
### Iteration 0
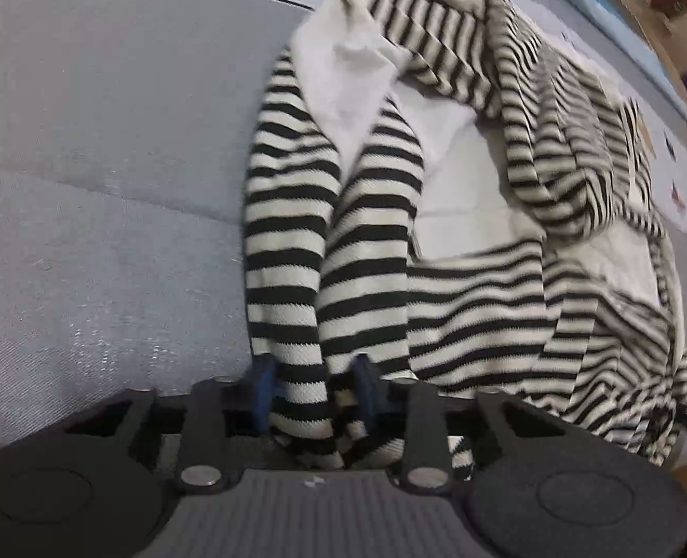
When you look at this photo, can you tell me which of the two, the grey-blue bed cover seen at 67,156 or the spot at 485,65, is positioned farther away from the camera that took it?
spot at 485,65
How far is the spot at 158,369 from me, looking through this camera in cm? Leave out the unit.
17.9
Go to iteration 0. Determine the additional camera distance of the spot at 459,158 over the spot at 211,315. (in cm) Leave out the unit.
6.8

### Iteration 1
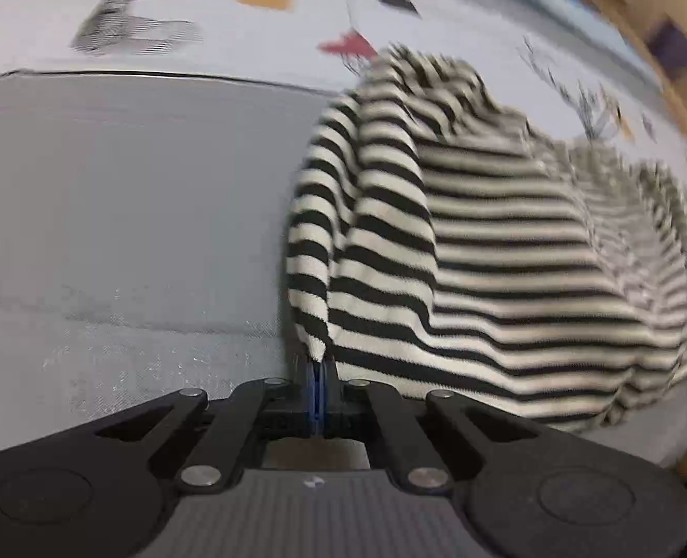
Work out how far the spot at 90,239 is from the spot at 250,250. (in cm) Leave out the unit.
11.1
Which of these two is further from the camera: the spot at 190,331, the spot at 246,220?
spot at 246,220
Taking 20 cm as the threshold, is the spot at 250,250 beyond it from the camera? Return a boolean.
true

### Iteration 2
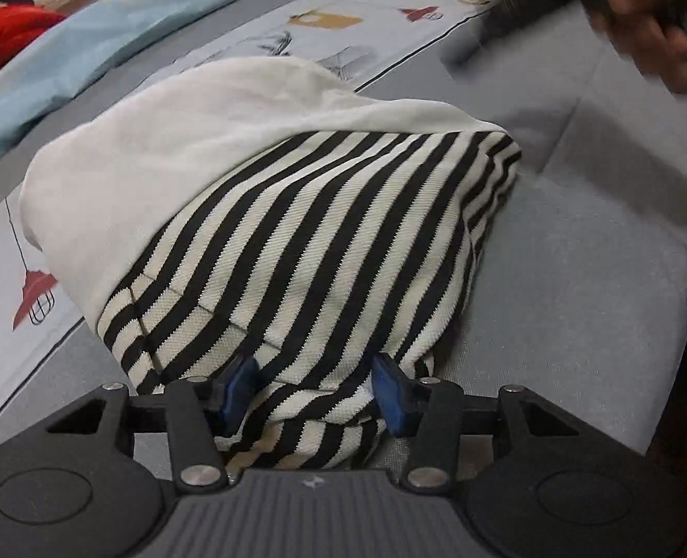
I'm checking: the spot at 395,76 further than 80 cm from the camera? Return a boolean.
false
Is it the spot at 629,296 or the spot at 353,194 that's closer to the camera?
spot at 353,194
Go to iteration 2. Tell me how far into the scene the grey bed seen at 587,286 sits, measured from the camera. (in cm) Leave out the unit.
21.6
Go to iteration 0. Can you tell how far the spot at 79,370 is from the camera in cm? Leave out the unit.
16.2
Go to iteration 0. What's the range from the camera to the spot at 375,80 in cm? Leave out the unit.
23.5
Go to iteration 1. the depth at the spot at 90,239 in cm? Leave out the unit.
21.5
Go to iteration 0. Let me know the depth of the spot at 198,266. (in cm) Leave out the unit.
20.0
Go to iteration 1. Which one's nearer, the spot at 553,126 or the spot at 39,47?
spot at 39,47
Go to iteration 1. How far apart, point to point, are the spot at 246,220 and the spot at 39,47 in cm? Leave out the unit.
30.1
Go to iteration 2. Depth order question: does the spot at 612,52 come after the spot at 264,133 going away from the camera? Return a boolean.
true
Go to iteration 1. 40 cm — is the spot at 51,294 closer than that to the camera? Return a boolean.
true
